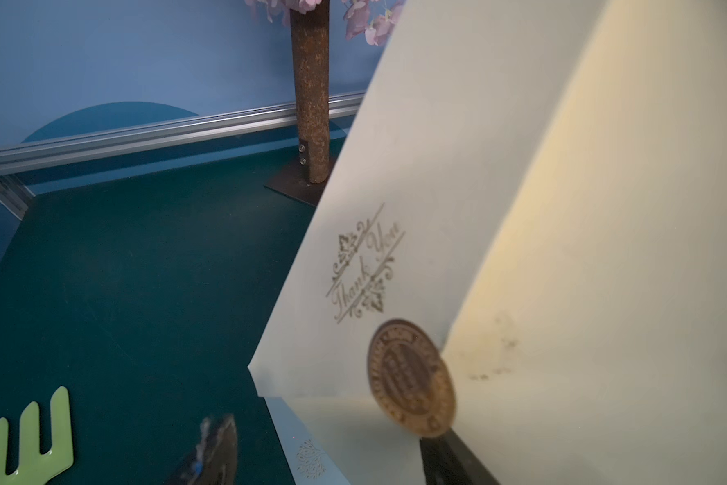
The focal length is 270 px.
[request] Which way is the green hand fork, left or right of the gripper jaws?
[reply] left
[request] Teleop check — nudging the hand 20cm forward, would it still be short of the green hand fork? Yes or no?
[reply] no
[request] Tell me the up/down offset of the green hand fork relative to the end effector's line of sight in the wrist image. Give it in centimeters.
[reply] 18.8cm down
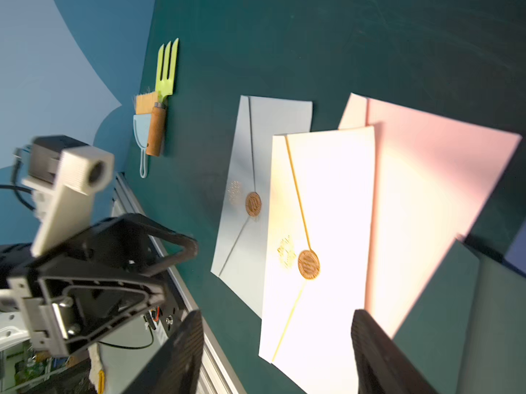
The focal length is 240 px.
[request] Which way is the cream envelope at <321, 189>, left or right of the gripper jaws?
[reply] right
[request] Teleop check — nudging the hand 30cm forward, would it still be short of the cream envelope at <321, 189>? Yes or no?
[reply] no
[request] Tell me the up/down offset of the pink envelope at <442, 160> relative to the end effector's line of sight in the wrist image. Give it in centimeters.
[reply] 3.2cm up
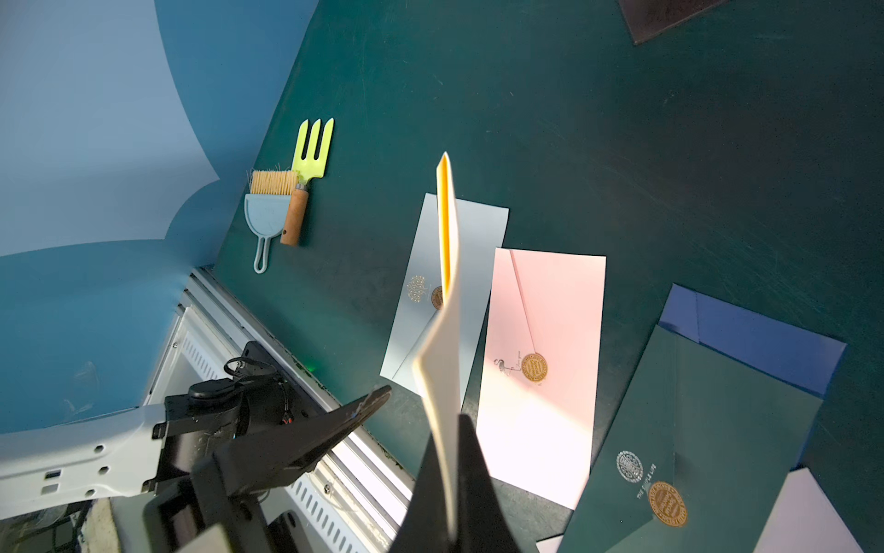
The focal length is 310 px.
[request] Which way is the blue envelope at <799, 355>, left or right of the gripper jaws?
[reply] right
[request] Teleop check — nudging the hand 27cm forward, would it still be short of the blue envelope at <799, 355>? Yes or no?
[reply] no
